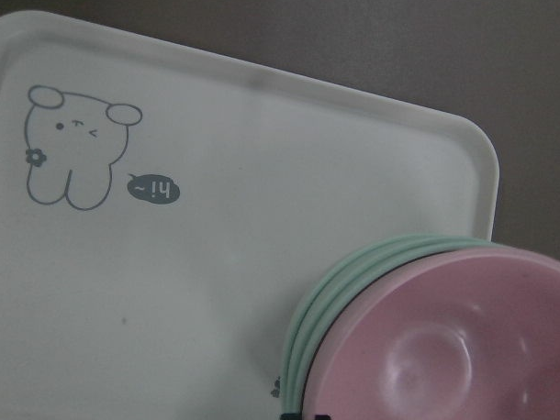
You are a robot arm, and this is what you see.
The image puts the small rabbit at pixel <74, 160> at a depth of 0.229 m.
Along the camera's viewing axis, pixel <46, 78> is 0.229 m out.
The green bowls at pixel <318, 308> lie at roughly 0.206 m from the camera.
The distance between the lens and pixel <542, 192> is 0.288 m.
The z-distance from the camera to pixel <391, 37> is 0.272 m.
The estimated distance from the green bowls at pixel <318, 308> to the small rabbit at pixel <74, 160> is 0.151 m.
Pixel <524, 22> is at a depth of 0.294 m.
